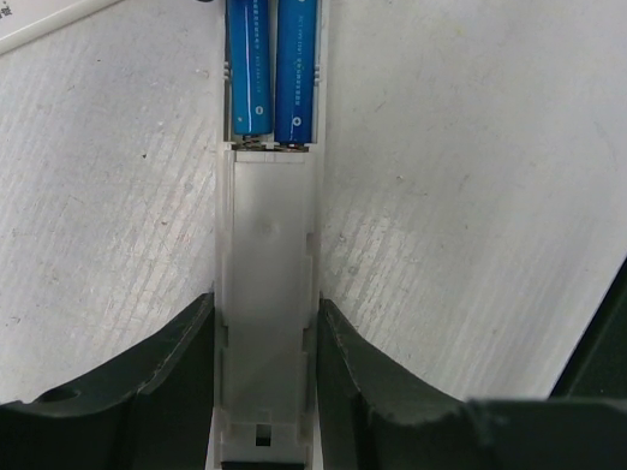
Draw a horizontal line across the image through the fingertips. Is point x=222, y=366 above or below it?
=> below
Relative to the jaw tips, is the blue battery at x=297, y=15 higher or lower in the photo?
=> higher
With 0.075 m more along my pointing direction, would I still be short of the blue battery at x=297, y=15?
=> no
